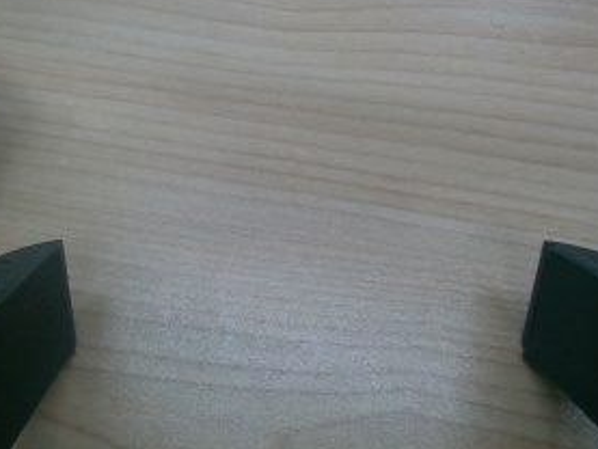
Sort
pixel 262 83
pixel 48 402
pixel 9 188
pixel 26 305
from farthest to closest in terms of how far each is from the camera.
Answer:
pixel 262 83, pixel 9 188, pixel 48 402, pixel 26 305

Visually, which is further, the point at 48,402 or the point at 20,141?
the point at 20,141

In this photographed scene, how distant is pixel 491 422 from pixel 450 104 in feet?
0.26

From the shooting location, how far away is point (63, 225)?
0.344ft

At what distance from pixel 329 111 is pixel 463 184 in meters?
0.04

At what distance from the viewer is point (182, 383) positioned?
0.303ft

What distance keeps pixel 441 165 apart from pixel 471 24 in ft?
0.17

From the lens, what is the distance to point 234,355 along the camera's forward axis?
0.314 ft

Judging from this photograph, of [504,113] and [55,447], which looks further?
[504,113]

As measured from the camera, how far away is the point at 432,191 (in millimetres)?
117

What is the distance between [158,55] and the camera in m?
0.13

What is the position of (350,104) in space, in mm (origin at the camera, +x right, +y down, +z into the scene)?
(14, -32, 127)

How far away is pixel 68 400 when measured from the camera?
89 mm

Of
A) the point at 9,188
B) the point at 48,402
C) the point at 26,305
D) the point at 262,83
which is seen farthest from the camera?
the point at 262,83

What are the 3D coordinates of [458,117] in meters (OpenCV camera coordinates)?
(0.042, -0.028, 0.128)

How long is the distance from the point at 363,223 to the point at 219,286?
37 millimetres

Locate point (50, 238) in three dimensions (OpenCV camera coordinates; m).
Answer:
(-0.057, 0.003, 0.103)

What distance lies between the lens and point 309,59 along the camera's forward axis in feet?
0.44

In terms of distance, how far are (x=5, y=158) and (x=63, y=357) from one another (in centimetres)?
5.7

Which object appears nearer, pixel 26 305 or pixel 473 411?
pixel 26 305

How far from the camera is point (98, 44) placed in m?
0.13

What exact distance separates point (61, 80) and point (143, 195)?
45 mm

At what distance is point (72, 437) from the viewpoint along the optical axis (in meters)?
0.09
